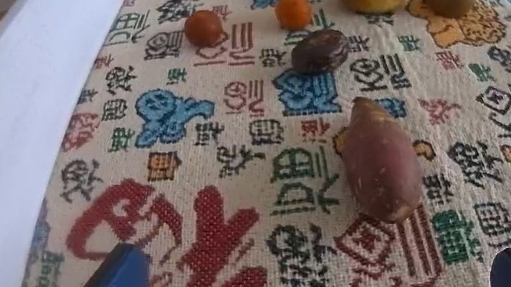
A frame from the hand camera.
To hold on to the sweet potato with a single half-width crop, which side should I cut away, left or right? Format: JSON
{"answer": "left"}
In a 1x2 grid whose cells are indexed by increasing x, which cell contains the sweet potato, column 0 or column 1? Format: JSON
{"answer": "column 1"}
